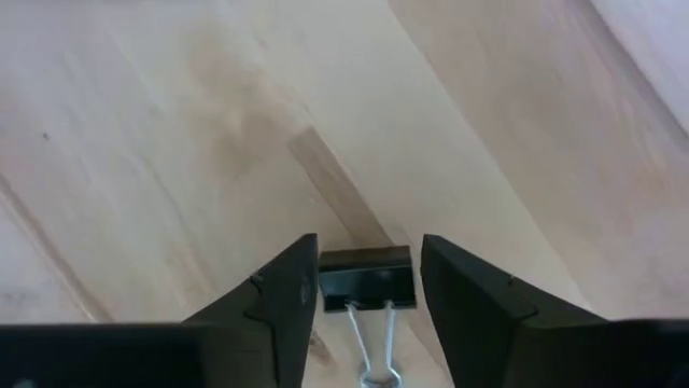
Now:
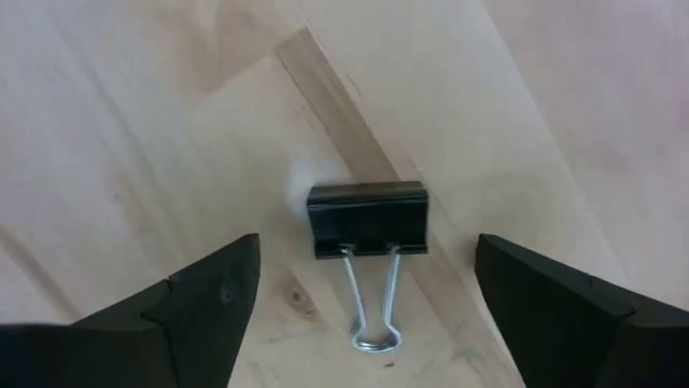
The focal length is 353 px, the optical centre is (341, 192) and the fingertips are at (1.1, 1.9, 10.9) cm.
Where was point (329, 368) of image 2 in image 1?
out of view
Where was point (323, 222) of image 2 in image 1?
[331, 282]
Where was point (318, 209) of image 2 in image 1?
[327, 273]
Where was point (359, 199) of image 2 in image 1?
[358, 265]
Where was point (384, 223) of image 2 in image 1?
[380, 283]
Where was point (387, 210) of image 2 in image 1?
[380, 273]
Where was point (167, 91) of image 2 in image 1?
[208, 181]
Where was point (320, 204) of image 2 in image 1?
[328, 270]
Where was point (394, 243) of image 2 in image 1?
[389, 300]
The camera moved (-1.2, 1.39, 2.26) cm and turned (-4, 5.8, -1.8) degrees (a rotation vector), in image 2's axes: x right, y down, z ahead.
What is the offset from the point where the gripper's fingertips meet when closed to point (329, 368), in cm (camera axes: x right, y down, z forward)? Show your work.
Match in image 1: out of view, so can't triangulate
Depth ≈ 11.6 cm
Right of the camera = (x - centre x) × depth / focal length = (329 - 341) × 11.6 / 353 = -0.4 cm
Down from the camera = (y - centre y) × depth / focal length = (368 - 192) × 11.6 / 353 = 5.8 cm
Offset = (right, down, depth) - fingertips = (-0.4, 5.8, 11.6) - (1.1, 1.9, 10.9) = (-1.5, 3.9, 0.7) cm
Between the fingers? no
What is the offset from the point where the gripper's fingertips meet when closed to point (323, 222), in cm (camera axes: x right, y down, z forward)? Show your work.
Match in image 1: (331, 282)
Lens distortion: small
Without the rotation = (331, 282) rotated by (4, -5.8, 1.8) degrees = (293, 256)
Shift in y = 256 - 222 = 34 px
Pixels from centre = 256 - 192 = 64 px
Depth = (focal length × move down - pixels from centre × move ahead) / shift = (353 × 1.39 - 64 × 2.26) / 34 = (490.67 - 144.64) / 34 = 346.03 / 34 = 10.2 cm
Right of the camera = (x - centre x) × depth / focal length = (323 - 341) × 10.2 / 353 = -0.5 cm
Down from the camera = (y - centre y) × depth / focal length = (222 - 192) × 10.2 / 353 = 0.9 cm
Offset = (right, down, depth) - fingertips = (-0.5, 0.9, 10.2) - (1.1, 1.9, 10.9) = (-1.6, -1.0, -0.7) cm
Between the fingers? maybe
